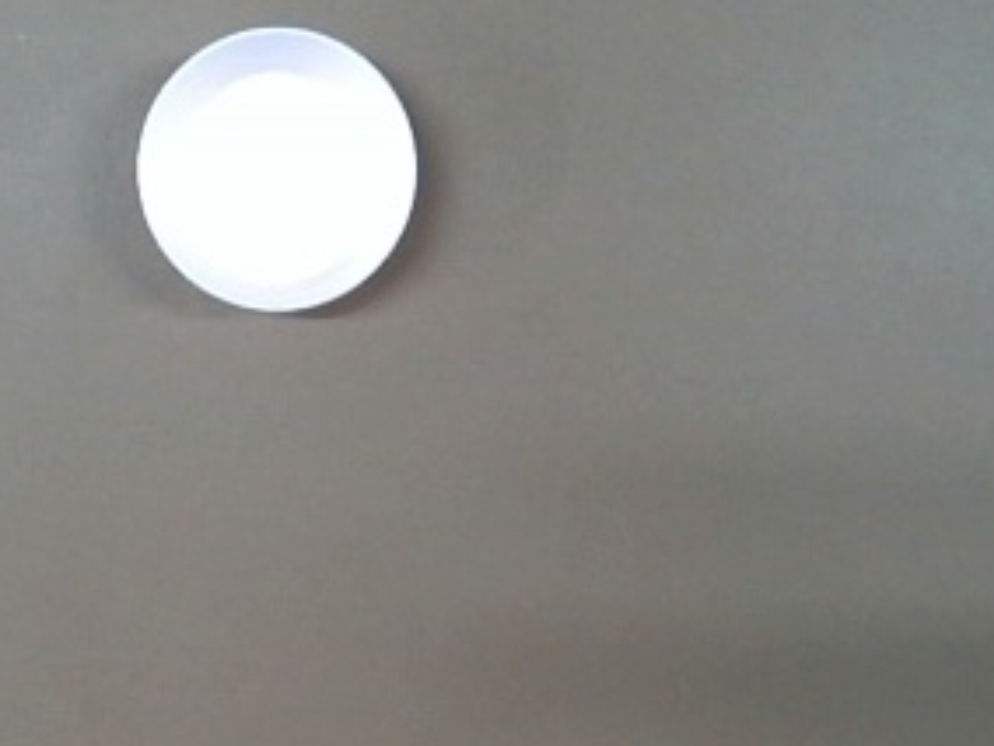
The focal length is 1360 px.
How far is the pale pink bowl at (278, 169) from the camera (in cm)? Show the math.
Real size ~ 12.6 cm
Edges: (177, 272), (378, 71)
Size in the image = sqrt((378 - 177)**2 + (272 - 71)**2) = 284 px
Depth = focal length * real size / size in the image = 1360 * 12.6 / 284 = 60.3 cm
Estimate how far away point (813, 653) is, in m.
0.65
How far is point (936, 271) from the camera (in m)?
0.62
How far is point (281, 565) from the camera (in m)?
0.65
